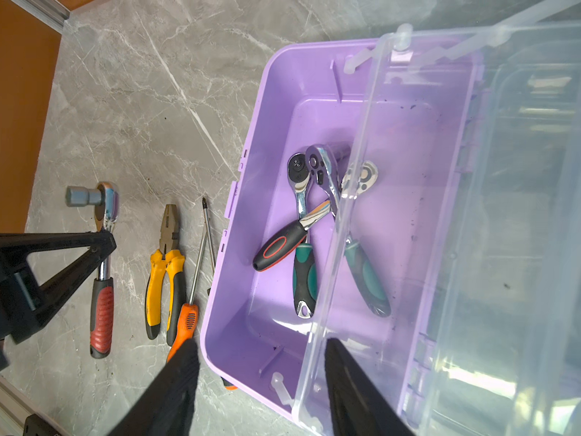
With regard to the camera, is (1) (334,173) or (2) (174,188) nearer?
(1) (334,173)

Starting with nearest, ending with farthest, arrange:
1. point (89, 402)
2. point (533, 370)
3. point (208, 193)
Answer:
point (533, 370) < point (208, 193) < point (89, 402)

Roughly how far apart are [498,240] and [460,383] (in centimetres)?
10.9

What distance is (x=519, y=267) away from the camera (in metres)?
0.21

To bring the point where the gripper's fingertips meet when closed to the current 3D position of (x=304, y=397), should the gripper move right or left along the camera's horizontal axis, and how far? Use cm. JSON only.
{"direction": "right", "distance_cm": 2.0}

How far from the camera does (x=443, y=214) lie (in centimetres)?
16.2

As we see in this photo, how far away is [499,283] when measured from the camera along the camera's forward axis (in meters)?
0.21

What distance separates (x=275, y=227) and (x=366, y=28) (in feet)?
0.72

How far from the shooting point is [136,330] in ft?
1.05

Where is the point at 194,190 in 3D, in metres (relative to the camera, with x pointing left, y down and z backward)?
(0.131, -0.035, -0.315)

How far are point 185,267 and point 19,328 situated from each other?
0.17 m

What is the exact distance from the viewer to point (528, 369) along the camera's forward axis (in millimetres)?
203

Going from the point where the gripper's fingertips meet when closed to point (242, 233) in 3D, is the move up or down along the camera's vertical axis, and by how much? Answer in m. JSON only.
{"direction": "up", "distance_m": 0.034}

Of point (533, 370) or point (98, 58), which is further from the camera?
point (98, 58)

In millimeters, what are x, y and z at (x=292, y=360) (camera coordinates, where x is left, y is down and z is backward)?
(0, 128, -240)

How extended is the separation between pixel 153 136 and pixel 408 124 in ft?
1.11

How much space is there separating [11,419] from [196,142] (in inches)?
23.14

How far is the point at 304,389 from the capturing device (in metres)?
0.15

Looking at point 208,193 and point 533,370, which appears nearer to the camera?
point 533,370

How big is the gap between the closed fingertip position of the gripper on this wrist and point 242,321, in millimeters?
179

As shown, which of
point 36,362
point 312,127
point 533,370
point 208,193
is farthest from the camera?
point 36,362

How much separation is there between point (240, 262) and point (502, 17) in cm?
30.6

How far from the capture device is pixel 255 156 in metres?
0.22

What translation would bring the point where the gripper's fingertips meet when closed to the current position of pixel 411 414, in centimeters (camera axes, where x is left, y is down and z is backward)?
(-8.5, 6.2, -6.6)

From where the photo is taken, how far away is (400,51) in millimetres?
162

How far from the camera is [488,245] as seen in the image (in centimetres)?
21.7

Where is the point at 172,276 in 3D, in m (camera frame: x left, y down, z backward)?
(0.147, 0.068, -0.289)
